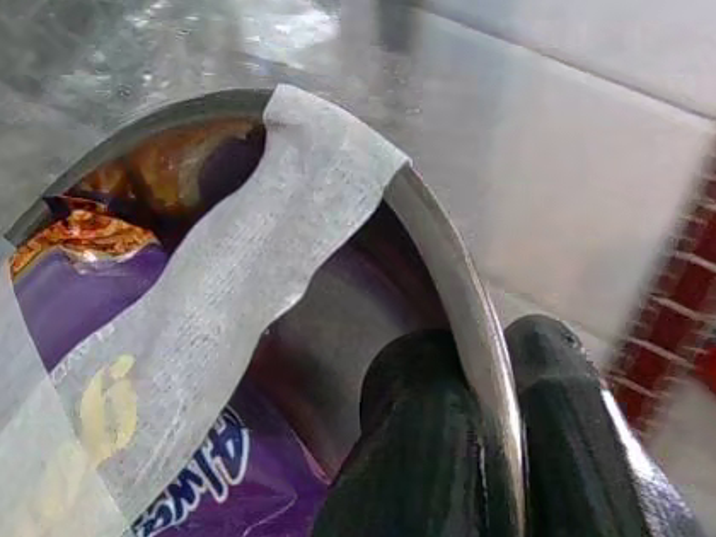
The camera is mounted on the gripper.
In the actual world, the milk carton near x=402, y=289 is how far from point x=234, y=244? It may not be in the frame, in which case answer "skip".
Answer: skip
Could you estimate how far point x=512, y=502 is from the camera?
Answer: Roughly 6.5 cm
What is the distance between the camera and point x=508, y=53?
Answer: Roughly 63.8 cm
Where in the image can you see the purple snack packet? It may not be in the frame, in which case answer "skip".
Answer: x=203, y=476
